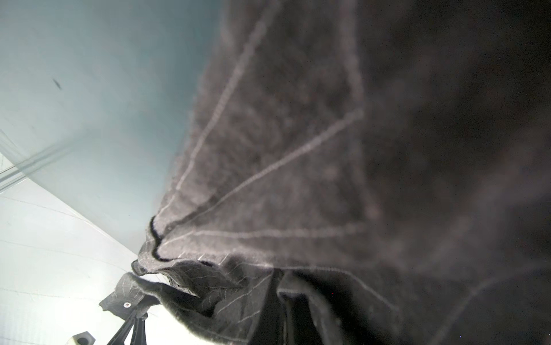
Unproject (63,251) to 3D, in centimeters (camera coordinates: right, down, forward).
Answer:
(-62.6, 22.6, 56.0)

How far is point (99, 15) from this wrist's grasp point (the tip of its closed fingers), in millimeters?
109

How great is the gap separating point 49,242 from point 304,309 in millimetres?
832

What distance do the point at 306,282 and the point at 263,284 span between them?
46mm

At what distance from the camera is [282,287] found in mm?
80

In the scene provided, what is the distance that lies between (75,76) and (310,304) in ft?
0.42

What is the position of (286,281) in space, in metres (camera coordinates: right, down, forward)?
(0.003, 0.046, 0.083)

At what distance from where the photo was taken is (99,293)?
22.71 inches

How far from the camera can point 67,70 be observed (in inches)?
2.97

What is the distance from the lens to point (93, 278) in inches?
22.73

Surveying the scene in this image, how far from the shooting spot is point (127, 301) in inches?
14.77

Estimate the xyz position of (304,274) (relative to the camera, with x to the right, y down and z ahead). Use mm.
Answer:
(11, 44, 86)

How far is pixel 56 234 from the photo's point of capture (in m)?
0.56

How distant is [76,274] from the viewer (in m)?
0.56

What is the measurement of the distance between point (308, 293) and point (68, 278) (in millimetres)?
813

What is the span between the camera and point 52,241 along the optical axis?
0.55 meters

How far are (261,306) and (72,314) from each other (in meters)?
0.76

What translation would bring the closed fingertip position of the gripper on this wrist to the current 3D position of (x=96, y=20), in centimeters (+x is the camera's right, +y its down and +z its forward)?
(-4.9, -8.8, -4.1)

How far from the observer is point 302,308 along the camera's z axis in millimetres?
70

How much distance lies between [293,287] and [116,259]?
30.81 inches
